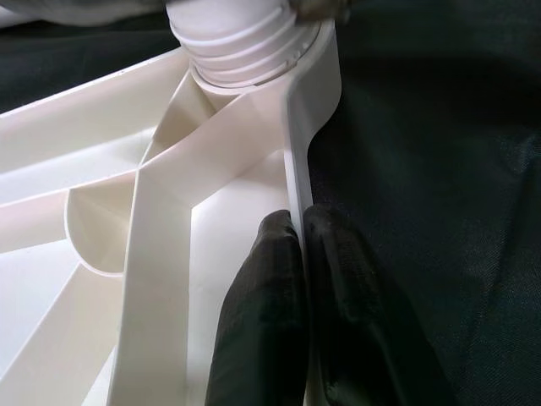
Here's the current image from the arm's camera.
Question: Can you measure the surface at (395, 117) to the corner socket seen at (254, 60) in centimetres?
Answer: 6.5 cm.

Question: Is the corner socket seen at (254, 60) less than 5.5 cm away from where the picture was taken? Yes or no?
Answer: No.

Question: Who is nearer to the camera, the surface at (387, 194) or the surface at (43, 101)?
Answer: The surface at (387, 194).

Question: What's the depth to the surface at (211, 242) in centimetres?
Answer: 14.6 cm.

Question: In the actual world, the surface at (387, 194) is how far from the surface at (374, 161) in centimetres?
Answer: 1.6 cm.

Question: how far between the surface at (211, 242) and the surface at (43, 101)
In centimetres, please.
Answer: 13.1 cm.

